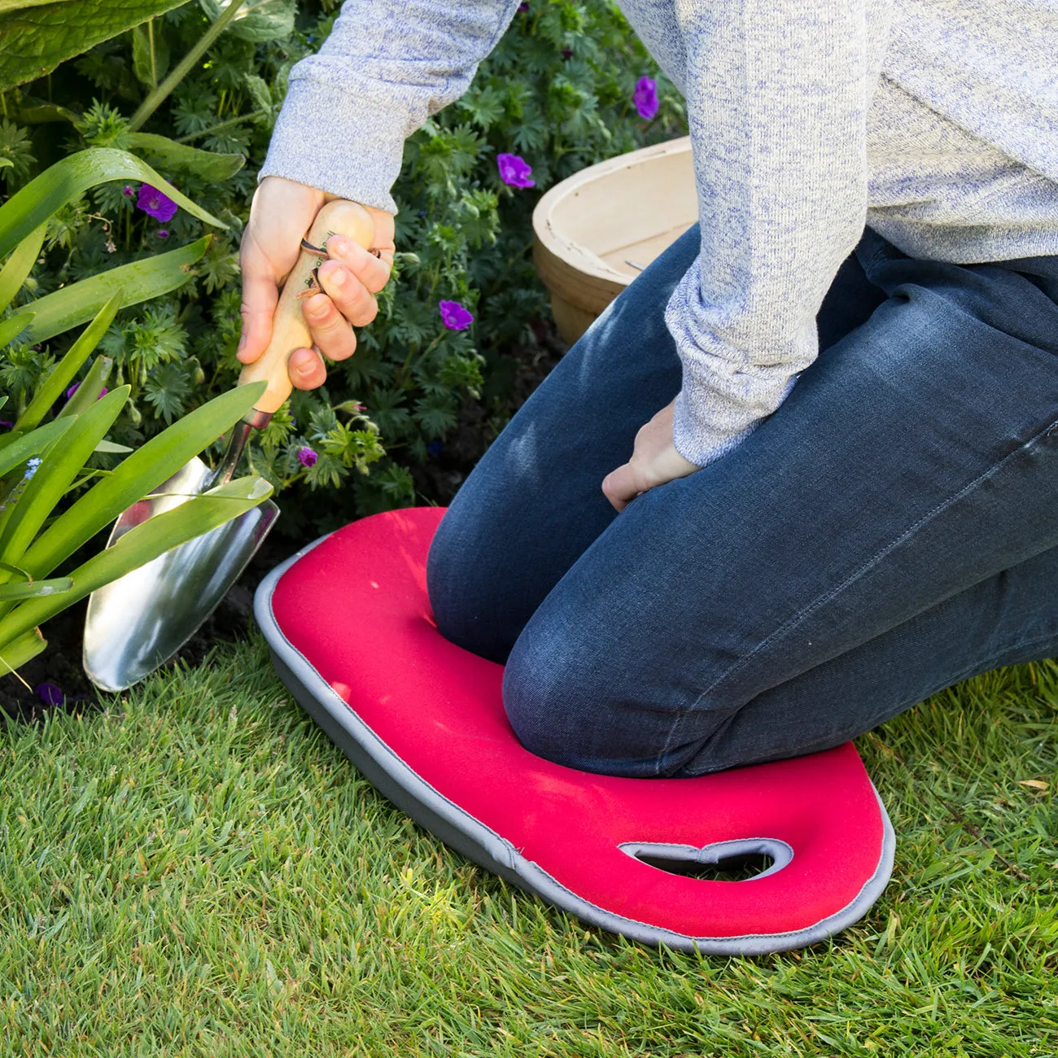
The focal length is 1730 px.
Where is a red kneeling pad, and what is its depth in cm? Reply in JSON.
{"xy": [547, 804], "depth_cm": 93.6}
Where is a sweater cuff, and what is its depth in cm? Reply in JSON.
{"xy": [338, 144], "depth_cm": 97.8}
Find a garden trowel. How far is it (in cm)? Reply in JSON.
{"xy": [223, 551], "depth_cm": 108.7}
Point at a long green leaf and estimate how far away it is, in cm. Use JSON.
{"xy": [138, 477], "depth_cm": 93.2}
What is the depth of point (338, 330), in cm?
99.1
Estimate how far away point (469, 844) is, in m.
0.95
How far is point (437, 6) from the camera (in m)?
1.00
